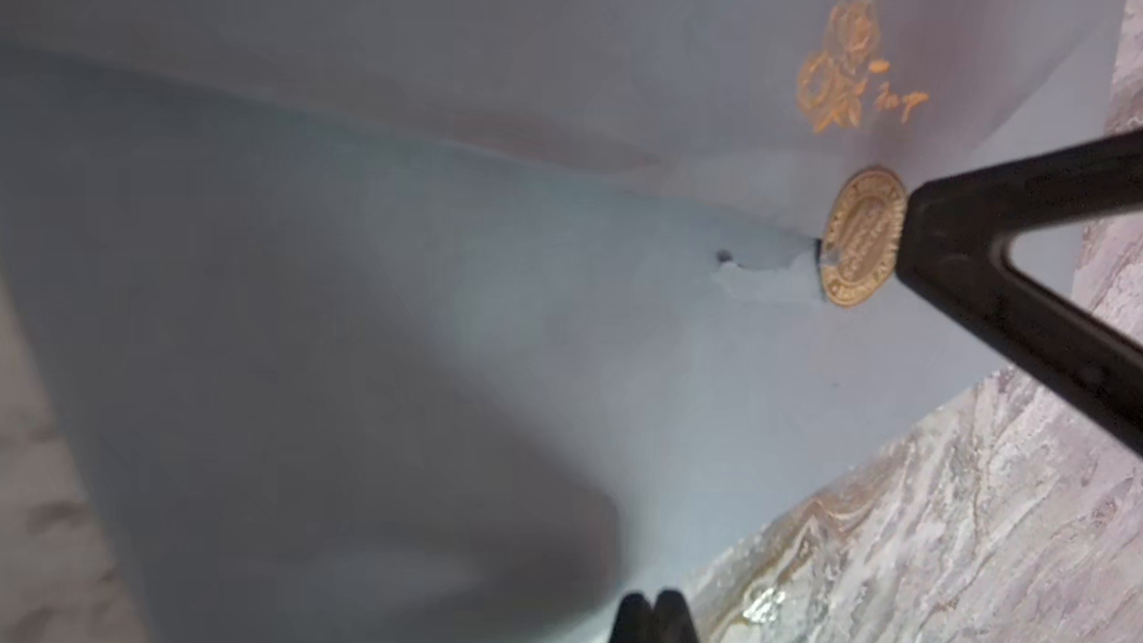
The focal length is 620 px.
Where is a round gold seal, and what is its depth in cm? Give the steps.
Location: (859, 245)
Edges: (846, 307), (876, 168)
Size in pixels = sqrt((876 - 846)^2 + (307 - 168)^2) = 142 px
True size: about 2.5 cm
Depth = focal length * true size / size in pixels = 620 * 2.5 / 142 = 10.9 cm
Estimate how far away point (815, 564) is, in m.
0.141
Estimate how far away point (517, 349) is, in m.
0.080
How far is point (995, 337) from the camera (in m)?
0.092
